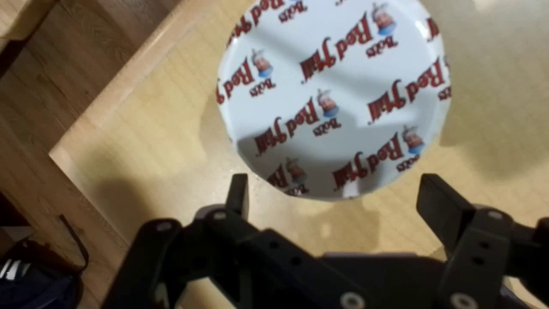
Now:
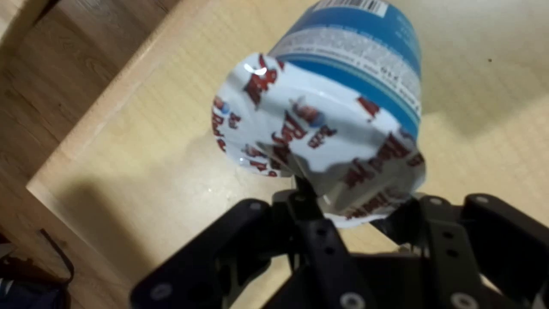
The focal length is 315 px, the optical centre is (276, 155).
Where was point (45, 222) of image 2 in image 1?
[65, 207]
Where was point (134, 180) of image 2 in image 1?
[159, 152]
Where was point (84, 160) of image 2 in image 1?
[109, 127]
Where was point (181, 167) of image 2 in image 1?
[210, 139]
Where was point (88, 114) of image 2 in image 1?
[116, 78]
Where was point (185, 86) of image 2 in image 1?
[221, 50]
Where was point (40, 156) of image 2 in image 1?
hidden
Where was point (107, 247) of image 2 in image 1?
[125, 223]
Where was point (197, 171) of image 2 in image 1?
[228, 144]
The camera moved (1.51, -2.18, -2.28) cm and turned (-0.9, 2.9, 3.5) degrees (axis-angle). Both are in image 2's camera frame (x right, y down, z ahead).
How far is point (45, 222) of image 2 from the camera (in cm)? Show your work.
Same point in image 1: (65, 207)
Lens distortion: small
Corrected for the turn = (65, 207) rotated by (0.9, -2.9, -3.5) degrees = (45, 217)
Parallax in y = 217 − 222 = -5 px, too small to triangulate
Depth by eye ≈ 124.5 cm
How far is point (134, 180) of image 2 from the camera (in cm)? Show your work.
Same point in image 1: (159, 152)
Lens distortion: small
Corrected for the turn = (159, 152) rotated by (0.9, -2.9, -3.5) degrees = (140, 155)
Parallax in y = 155 − 180 = -25 px
Pixels from centre = 155 − 155 = 0 px
Depth = (focal length × move down − pixels from centre × move ahead) ÷ parallax = (315 × (-2.18) − 0 × (-2.28)) ÷ (-25) = (-686.7 − 0) ÷ (-25) = -686.7 ÷ (-25) = 27.5 cm
